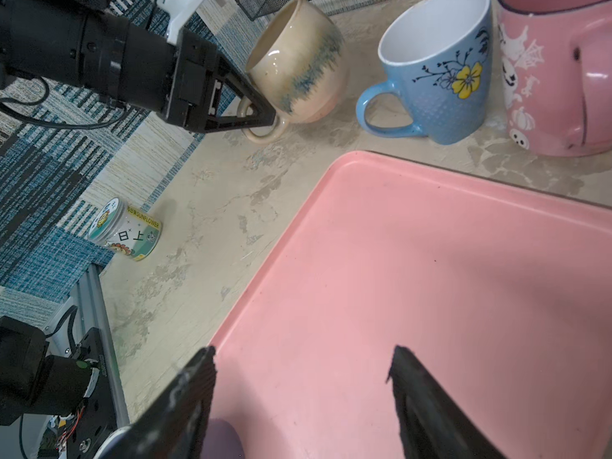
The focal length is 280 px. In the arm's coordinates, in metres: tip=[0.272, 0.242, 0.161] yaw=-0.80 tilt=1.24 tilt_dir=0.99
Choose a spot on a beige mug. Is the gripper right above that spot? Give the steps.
Beige mug: pixel (298, 65)
Going straight down, the gripper lands at: (414, 412)
Error right in the picture ≈ -0.004 m
Error up in the picture ≈ 0.228 m
Picture right, in the arm's axes = (cos(yaw), sin(yaw)) = (cos(-0.80), sin(-0.80)) = (0.697, -0.717)
Picture up, in the arm's axes = (-sin(yaw), cos(yaw)) = (0.717, 0.697)
Move = error right * picture right + error up * picture up = -0.004 * (0.697, -0.717) + 0.228 * (0.717, 0.697) = (0.161, 0.162) m
New position = tip + move = (0.272, 0.242) + (0.161, 0.162) = (0.433, 0.404) m
Distance to move = sqrt(0.161^2 + 0.162^2) = 0.228 m
Lined up (within 0.02 m)? 0.228 >= 0.02, so no
